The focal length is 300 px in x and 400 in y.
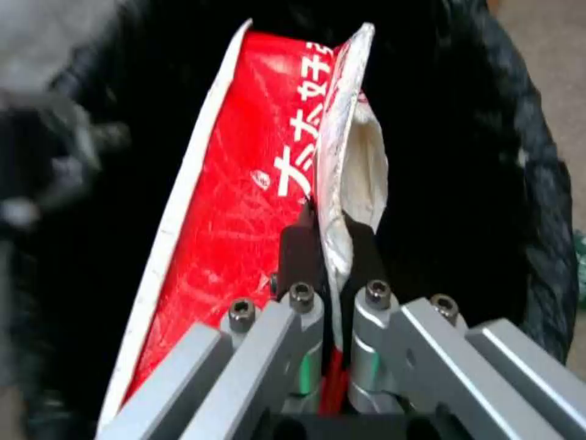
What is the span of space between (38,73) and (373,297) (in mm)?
482

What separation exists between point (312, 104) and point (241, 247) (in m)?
0.073

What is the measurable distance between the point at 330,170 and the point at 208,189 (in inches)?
2.44

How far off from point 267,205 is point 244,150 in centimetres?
2.7

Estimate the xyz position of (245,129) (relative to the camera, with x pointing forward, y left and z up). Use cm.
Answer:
(15.8, 2.6, 3.6)

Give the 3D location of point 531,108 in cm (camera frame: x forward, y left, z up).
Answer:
(14.1, -11.5, 4.0)

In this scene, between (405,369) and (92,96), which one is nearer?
(405,369)

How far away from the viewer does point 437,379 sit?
0.070m

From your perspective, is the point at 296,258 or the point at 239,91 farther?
the point at 239,91

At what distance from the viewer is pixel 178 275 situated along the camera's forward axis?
12.9cm

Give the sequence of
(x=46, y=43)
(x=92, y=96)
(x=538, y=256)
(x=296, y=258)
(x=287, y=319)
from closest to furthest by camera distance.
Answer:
(x=287, y=319), (x=296, y=258), (x=538, y=256), (x=92, y=96), (x=46, y=43)

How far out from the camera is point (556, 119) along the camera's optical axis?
0.545m

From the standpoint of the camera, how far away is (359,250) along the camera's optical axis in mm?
110

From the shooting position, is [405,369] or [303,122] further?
[303,122]

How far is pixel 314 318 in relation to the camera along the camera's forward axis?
0.293 feet

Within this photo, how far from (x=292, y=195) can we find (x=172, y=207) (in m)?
0.057

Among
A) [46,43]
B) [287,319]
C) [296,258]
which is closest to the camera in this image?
[287,319]

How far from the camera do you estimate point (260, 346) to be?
71 millimetres

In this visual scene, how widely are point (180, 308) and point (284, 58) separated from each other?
118 mm

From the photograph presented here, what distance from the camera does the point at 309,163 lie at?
15.3 cm

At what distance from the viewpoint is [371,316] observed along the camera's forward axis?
90 mm

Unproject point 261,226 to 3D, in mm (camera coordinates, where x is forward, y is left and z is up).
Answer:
(141, 15, -2)

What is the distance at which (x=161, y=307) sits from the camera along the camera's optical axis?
0.123 meters
